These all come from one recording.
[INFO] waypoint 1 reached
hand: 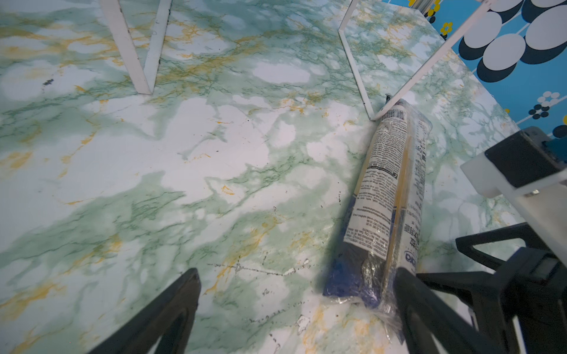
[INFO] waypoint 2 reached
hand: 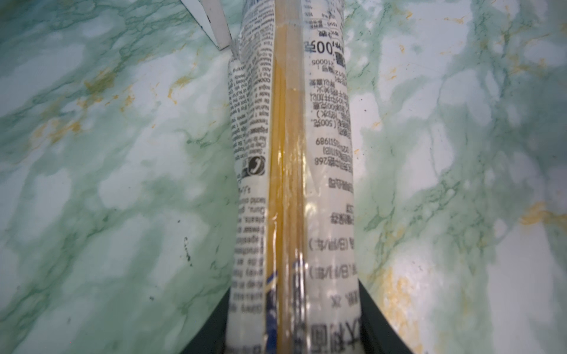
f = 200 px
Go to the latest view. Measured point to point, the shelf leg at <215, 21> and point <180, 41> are 1.8 inches apart.
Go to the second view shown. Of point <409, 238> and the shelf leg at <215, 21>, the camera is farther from the shelf leg at <215, 21>.
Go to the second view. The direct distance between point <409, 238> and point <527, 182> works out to 3.4 inches.
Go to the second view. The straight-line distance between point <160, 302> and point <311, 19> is 6.2 inches.
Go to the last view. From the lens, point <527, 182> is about 4.8 inches away.
